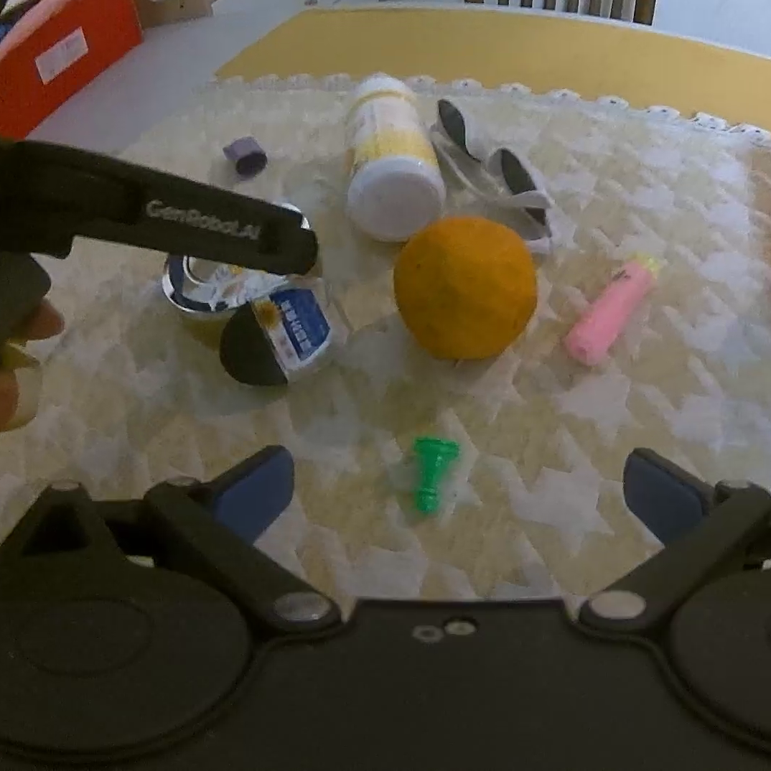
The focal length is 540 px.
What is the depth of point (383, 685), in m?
0.044
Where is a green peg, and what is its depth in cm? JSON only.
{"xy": [435, 454], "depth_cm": 17.7}
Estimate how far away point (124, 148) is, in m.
0.352
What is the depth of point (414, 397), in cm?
20.2
